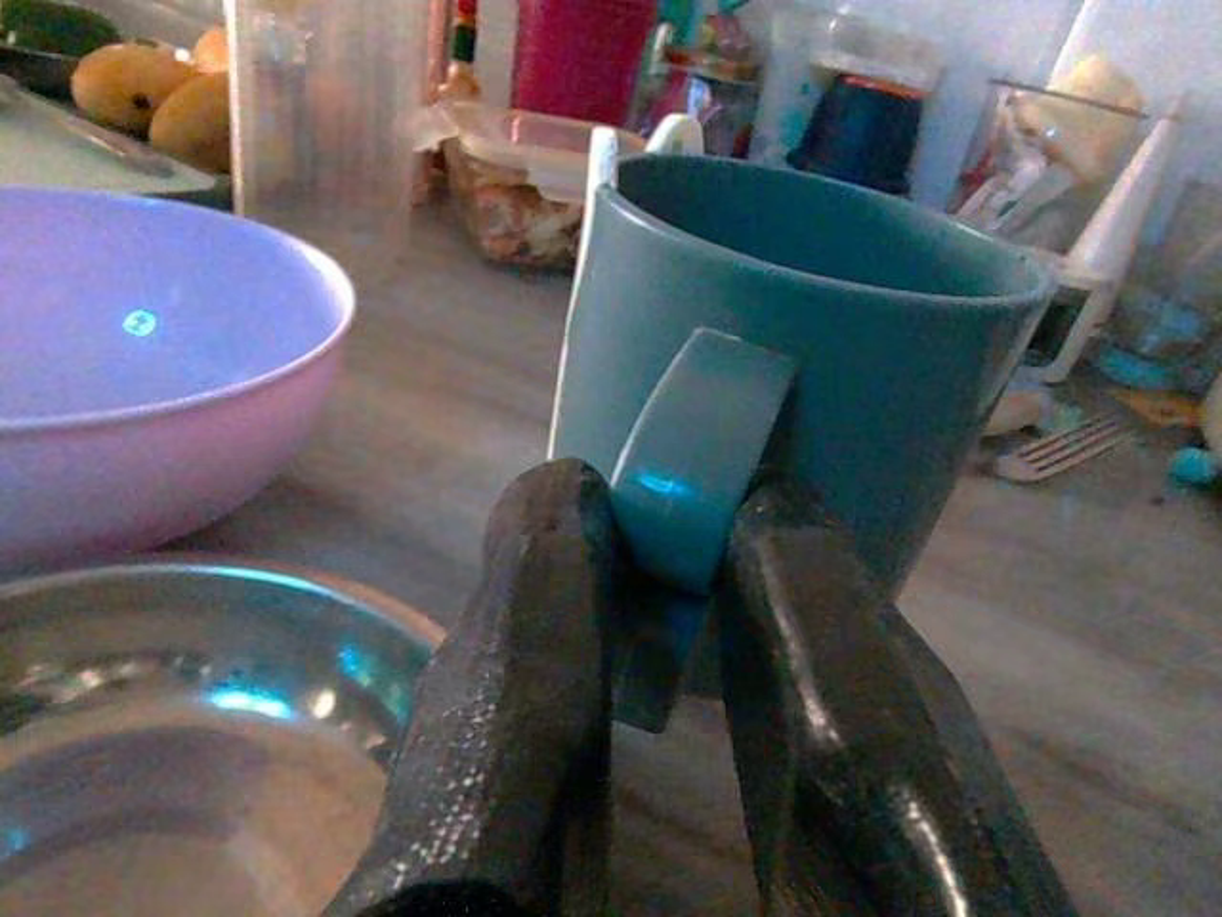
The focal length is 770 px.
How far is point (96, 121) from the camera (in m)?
0.479
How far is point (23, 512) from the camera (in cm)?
15.7
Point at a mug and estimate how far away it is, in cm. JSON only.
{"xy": [808, 325], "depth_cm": 10.4}
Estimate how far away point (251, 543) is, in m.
0.204
